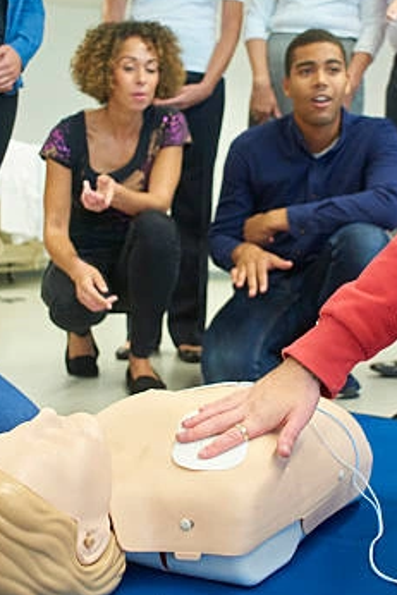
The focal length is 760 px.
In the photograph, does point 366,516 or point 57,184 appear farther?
point 57,184

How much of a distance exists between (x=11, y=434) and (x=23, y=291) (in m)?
4.19

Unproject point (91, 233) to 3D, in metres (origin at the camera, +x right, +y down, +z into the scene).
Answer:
(-0.30, -0.18, 2.13)

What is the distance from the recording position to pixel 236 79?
24.4ft

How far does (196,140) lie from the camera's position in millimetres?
2342

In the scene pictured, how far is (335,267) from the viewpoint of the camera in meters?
1.88

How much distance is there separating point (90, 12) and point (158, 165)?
564cm

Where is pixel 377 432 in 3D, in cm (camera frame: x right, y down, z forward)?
(36, 27, 157)

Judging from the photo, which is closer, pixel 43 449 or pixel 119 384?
pixel 43 449

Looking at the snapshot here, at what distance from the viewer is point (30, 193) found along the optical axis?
4.81m

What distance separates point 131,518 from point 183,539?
0.07 m

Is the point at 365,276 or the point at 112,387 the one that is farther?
the point at 112,387

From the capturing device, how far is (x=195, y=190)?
2.36 meters

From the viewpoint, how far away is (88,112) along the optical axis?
215cm

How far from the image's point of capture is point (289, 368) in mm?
971

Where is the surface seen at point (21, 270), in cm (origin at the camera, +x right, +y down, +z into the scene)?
(-134, -21, 583)

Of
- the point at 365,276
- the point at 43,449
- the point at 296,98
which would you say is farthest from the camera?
the point at 296,98

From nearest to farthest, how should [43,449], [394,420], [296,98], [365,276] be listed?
1. [43,449]
2. [365,276]
3. [394,420]
4. [296,98]

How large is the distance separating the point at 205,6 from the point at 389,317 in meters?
1.70

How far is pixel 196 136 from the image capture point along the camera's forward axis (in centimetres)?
234

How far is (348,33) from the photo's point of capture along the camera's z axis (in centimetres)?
233

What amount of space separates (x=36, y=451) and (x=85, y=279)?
41.2 inches

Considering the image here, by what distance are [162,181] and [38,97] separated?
5161 mm
